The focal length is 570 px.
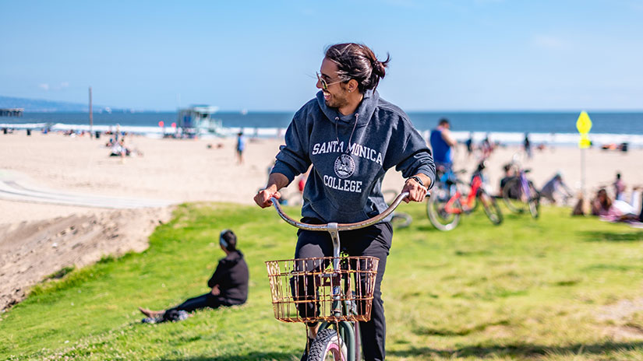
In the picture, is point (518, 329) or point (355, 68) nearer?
point (355, 68)

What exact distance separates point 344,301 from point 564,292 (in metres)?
5.03

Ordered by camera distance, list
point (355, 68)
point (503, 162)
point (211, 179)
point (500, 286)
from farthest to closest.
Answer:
point (503, 162)
point (211, 179)
point (500, 286)
point (355, 68)

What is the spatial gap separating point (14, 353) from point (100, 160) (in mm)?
4529

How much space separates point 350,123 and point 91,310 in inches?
174

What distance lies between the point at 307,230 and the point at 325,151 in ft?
1.50

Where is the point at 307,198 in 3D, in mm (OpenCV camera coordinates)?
(-82, 107, 3352)

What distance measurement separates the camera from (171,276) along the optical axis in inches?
328

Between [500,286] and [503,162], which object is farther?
[503,162]

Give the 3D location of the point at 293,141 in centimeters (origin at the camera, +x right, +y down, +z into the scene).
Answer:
(-16, -22, 329)

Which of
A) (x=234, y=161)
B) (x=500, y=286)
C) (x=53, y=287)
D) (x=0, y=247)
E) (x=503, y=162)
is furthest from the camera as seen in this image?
(x=503, y=162)

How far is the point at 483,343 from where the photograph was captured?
536cm

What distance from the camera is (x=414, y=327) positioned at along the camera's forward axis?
5.99m

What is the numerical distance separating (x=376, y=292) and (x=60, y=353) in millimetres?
2476

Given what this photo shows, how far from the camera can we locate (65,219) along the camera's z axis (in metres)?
7.80

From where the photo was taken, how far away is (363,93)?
3.18m

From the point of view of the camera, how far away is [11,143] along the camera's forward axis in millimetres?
5504

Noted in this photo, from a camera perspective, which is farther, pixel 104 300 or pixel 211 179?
pixel 211 179

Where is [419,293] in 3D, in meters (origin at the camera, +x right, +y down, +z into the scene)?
(1.26, 1.45, 7.35)

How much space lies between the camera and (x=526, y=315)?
607cm

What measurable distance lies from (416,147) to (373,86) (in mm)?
419

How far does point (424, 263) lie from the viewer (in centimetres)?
933

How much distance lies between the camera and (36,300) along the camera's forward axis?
5.37 m
